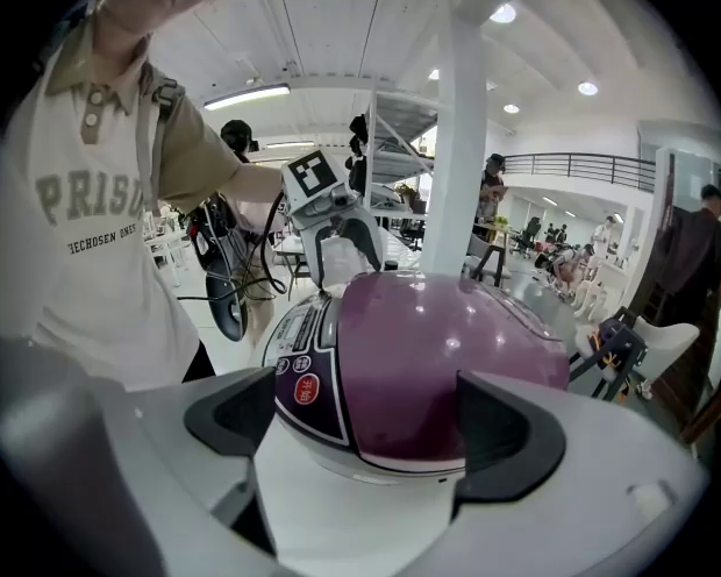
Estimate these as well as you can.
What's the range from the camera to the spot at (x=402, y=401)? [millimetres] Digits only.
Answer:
92
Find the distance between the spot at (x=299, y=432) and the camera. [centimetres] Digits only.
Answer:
9.5
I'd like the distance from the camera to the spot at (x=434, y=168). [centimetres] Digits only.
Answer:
97.7
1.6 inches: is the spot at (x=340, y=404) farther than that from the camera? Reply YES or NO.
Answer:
YES.
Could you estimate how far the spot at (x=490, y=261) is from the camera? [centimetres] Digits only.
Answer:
112.3
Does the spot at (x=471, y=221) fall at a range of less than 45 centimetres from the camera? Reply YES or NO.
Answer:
NO.
